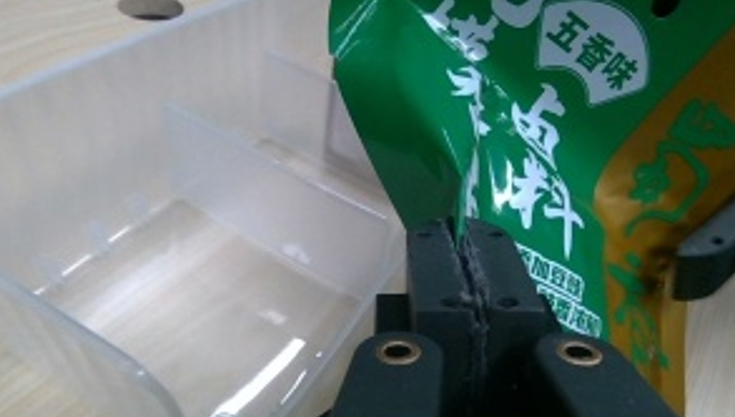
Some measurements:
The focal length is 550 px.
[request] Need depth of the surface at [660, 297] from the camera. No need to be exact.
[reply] 17cm
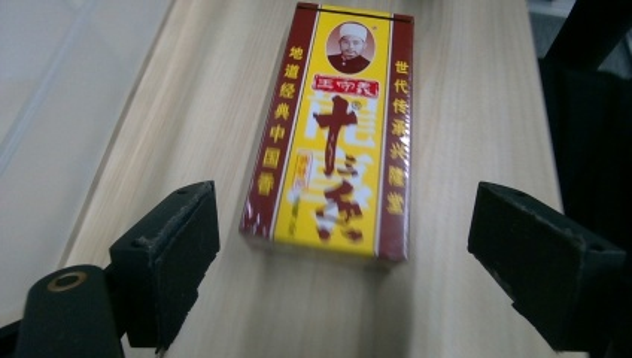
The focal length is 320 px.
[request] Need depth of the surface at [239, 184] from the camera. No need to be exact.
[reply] 14cm
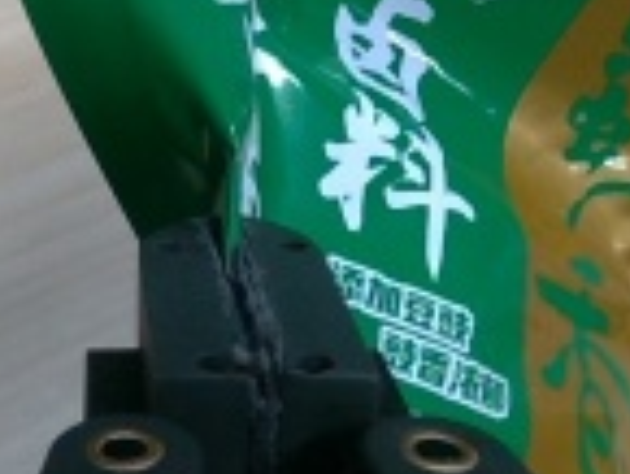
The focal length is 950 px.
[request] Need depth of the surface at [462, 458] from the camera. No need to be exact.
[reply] 8cm
